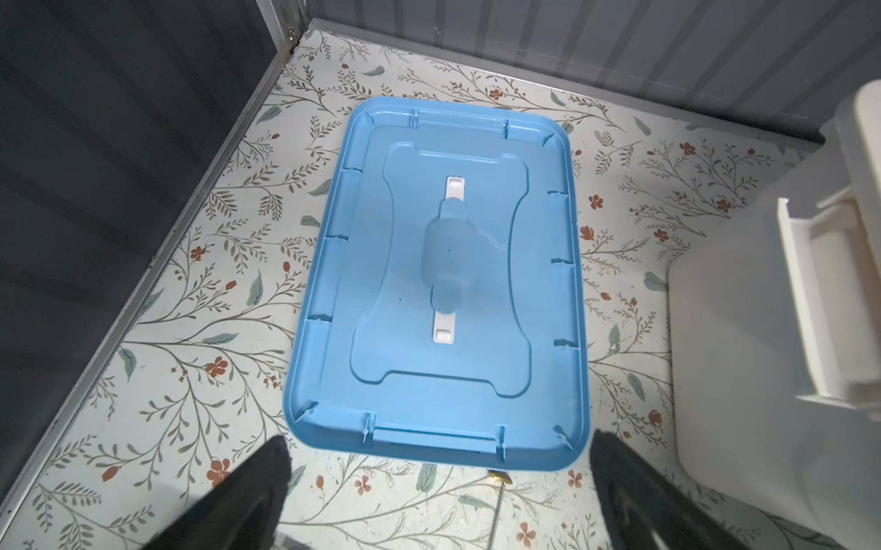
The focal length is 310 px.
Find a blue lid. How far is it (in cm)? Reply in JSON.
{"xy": [438, 363], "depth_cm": 26.8}
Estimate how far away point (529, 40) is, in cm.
39.7
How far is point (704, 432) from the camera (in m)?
0.23
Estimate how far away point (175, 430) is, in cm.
24.3
